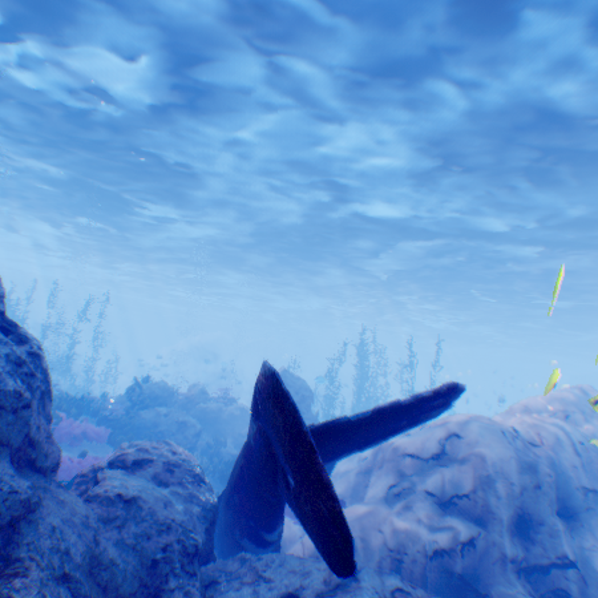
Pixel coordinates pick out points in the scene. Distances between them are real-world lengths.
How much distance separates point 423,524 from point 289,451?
16.6 ft

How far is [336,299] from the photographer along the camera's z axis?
4159cm

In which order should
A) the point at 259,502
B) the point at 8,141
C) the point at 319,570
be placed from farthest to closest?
the point at 8,141
the point at 319,570
the point at 259,502

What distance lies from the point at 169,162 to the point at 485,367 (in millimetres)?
76053

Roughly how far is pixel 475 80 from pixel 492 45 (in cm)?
116

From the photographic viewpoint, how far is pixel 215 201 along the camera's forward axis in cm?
2190

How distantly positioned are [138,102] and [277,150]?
17.1 feet

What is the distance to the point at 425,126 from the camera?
14109mm

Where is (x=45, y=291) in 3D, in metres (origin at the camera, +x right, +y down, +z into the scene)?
(-44.20, -1.24, 69.59)

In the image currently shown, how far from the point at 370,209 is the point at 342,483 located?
13.0m

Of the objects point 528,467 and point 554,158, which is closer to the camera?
point 528,467

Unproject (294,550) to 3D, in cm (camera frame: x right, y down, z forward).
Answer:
(-13, 518, 861)

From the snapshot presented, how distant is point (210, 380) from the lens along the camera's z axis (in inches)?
2061

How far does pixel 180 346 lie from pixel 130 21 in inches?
1881

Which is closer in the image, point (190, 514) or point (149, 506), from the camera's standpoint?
point (149, 506)

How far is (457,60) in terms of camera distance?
11358 millimetres

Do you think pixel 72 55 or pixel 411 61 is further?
pixel 72 55

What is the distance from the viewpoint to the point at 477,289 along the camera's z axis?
103 ft

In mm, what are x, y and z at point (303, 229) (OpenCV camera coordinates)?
(118, -3890, 24240)

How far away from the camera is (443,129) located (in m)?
14.2

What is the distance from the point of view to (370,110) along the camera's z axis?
13.6m

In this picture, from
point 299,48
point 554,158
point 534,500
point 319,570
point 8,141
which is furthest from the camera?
point 8,141

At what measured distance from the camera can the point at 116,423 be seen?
50.0 feet
